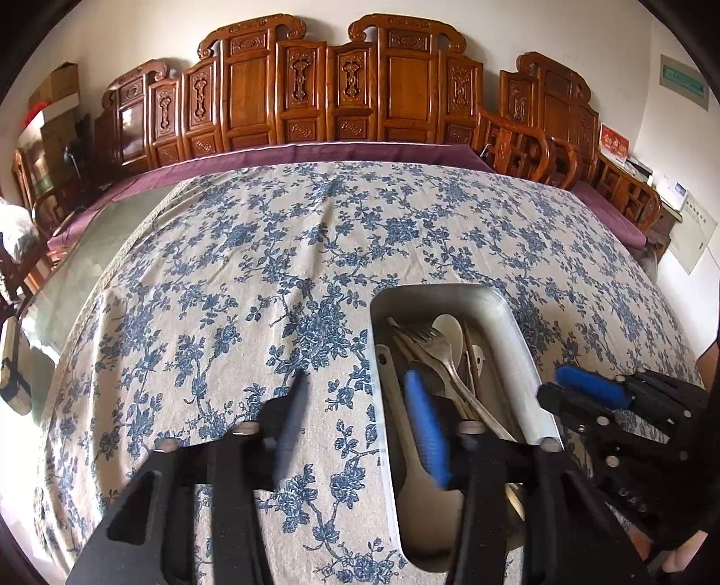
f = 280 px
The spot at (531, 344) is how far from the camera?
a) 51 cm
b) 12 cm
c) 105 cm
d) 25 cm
d

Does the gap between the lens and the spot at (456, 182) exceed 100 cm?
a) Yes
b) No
b

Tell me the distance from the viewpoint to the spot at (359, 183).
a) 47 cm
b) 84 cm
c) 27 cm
a

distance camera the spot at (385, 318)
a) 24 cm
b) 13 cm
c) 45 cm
a

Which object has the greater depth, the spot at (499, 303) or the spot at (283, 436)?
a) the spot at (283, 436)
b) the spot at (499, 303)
b

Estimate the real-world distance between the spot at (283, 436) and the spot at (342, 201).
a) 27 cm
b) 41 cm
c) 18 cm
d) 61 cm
b

